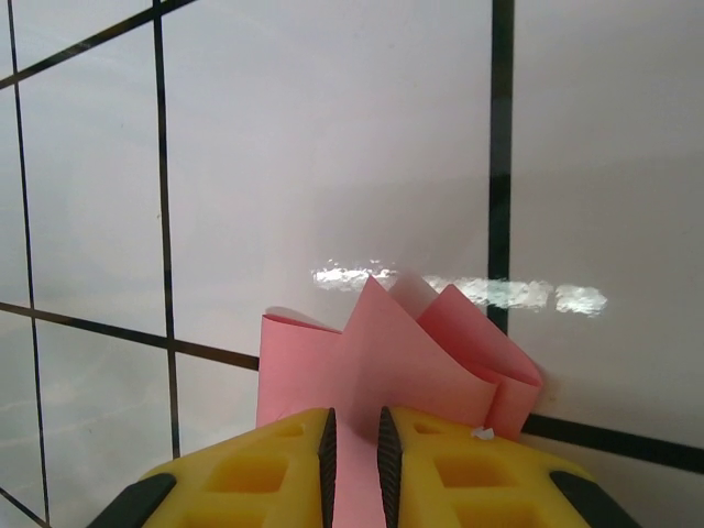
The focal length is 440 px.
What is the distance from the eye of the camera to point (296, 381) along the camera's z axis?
0.351ft

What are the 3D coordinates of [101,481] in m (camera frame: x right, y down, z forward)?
(-0.097, 0.083, 0.167)

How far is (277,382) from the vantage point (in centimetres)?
11.1

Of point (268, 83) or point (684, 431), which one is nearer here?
point (684, 431)

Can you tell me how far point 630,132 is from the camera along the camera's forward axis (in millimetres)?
67

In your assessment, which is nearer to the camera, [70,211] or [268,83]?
[268,83]

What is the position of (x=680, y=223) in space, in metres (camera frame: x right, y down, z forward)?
(0.049, -0.007, 0.064)

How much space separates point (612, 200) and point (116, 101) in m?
0.147

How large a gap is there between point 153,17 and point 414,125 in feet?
0.311

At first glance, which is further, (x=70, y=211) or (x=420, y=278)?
(x=70, y=211)

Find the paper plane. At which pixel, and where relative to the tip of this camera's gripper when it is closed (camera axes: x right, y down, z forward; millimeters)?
[385,352], offset (5, -17, -1)

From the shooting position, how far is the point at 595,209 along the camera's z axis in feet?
0.230

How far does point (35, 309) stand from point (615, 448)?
0.709ft

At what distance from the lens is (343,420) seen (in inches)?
3.92

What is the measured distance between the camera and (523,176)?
0.076 m

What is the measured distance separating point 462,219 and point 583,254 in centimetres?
2.2

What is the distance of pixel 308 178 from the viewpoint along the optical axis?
101 millimetres

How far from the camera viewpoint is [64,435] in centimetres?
18.2
